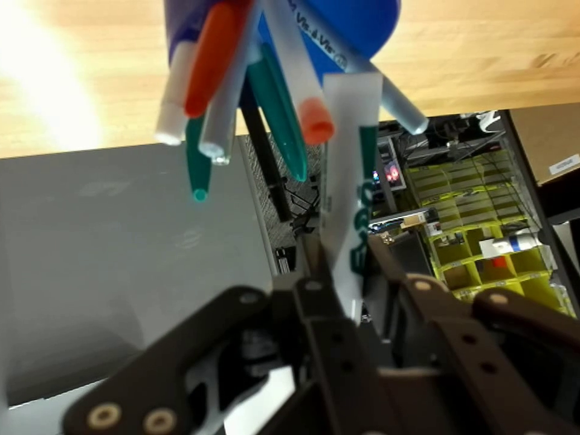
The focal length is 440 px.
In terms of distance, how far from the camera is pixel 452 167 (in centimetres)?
386.6

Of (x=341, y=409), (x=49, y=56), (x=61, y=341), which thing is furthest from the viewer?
(x=61, y=341)

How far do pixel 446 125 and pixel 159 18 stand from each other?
3.688 metres

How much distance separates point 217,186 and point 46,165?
26.77 inches

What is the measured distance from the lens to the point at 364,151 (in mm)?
144

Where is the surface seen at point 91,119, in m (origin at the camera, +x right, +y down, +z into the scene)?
(-0.163, -0.080, 0.355)

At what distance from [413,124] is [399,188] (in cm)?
355.5

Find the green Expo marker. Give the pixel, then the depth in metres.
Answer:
[347,199], 0.148 metres

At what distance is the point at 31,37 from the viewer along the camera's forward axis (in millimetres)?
247

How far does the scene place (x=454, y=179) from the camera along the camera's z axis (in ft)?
12.566

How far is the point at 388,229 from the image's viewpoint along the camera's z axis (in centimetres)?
358.9

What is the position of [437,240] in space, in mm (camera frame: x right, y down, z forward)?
(1228, 190, 3800)

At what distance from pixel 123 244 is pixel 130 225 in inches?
2.54

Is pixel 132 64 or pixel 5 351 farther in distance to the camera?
pixel 5 351

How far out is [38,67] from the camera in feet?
0.901

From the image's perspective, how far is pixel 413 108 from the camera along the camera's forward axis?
16.8 cm

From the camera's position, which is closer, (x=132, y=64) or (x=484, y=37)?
(x=132, y=64)

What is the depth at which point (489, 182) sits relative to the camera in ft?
12.596
